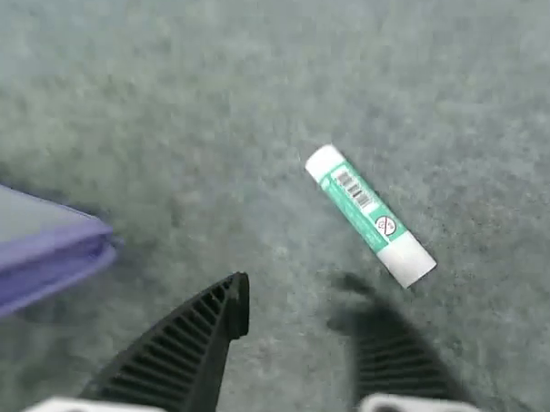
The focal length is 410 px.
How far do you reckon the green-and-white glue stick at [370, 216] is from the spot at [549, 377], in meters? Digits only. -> 0.111
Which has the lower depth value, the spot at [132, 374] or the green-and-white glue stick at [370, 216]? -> spot at [132, 374]
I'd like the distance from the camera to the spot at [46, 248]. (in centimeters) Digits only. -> 16.7
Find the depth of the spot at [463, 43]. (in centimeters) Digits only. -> 26.9
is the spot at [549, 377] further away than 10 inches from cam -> No
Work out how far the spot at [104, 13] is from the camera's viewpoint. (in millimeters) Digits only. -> 277
